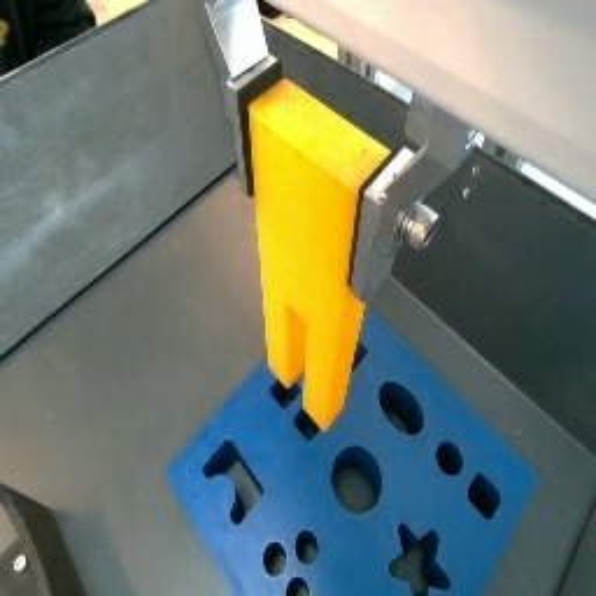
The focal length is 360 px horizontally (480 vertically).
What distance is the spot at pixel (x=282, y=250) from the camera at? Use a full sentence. The camera sees the spot at pixel (x=282, y=250) at a depth of 157 mm.
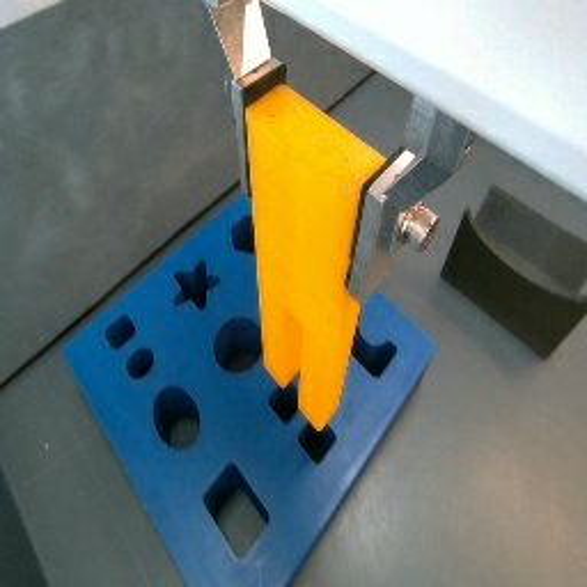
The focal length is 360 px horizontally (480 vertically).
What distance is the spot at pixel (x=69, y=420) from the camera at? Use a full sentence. The camera sees the spot at pixel (x=69, y=420) at a depth of 326 mm.
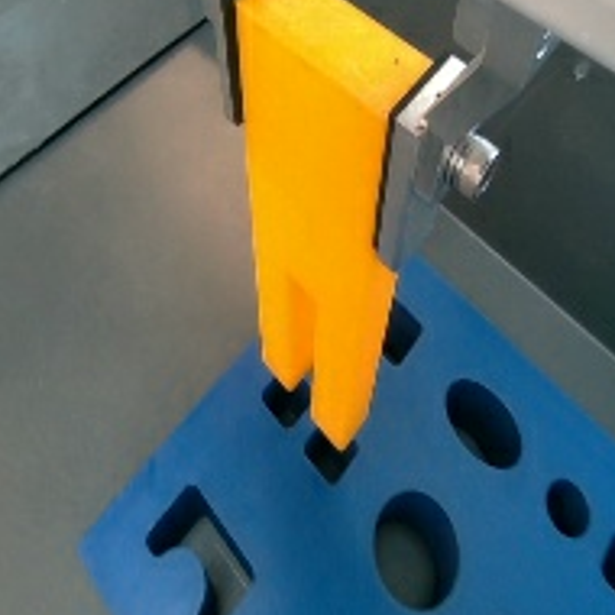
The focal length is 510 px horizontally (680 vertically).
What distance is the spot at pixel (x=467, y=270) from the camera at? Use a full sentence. The camera sees the spot at pixel (x=467, y=270) at a depth of 382 mm.
